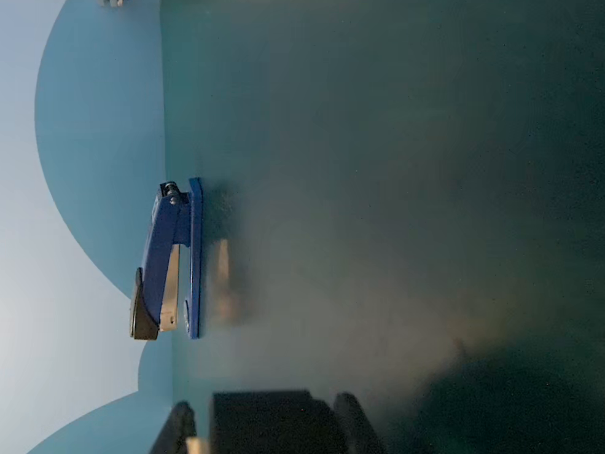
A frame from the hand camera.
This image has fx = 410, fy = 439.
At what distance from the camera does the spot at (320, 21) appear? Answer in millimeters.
I'd say 116 mm.
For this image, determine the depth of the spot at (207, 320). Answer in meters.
That's 0.341 m.
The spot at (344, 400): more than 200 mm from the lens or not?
nope
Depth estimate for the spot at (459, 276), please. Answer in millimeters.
Looks like 78 mm.
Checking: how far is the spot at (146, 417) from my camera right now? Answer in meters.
It's roughly 0.791 m from the lens.
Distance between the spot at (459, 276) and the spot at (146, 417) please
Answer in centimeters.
About 85.1 cm, straight-line.
